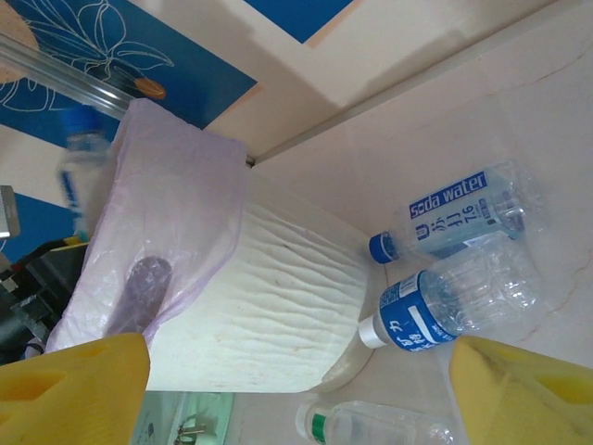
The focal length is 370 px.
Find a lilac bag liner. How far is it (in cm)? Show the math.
Pixel: (176, 213)
Endpoints: (97, 224), (223, 265)
Apparent size = √((223 − 97)² + (265 − 224)²) = 133 px
Physical size ≈ 8.4 cm
Depth = focal length × physical size ÷ apparent size = 370 × 8.4 ÷ 133 = 23.4 cm
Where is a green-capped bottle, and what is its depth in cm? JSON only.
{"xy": [371, 428], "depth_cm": 31.5}
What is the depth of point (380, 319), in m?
0.328
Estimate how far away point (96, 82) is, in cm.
69.9
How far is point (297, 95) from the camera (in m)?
0.627
